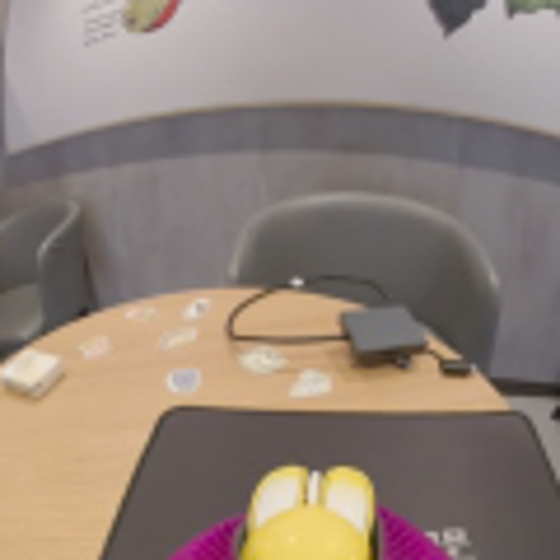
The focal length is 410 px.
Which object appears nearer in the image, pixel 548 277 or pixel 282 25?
pixel 282 25

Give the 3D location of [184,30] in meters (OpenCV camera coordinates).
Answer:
(-0.329, -0.867, 1.154)

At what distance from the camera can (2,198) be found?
5.390 ft

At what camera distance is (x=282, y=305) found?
483 mm

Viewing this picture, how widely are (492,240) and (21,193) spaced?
6.477ft

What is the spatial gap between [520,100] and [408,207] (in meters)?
0.536

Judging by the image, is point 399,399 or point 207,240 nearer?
point 399,399

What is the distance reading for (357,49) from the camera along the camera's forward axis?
1.081 metres

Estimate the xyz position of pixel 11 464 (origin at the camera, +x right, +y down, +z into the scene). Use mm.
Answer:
(-227, 135, 257)

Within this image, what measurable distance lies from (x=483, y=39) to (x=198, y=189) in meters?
1.081

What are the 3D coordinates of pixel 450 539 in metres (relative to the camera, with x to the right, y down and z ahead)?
(0.100, 0.147, 0.188)

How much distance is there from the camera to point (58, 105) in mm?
1355

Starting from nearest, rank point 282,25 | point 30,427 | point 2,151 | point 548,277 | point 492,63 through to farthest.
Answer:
point 30,427
point 492,63
point 282,25
point 548,277
point 2,151

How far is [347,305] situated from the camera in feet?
1.569

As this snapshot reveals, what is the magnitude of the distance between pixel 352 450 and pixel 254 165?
120.9cm

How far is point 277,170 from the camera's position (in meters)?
1.341

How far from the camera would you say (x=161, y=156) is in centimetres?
140.4

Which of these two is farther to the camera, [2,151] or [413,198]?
[2,151]

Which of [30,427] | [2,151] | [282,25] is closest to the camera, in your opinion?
[30,427]

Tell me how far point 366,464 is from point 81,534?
20.0 centimetres

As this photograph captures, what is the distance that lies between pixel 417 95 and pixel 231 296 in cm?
95.6

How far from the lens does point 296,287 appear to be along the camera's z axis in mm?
529

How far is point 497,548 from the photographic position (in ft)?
0.577
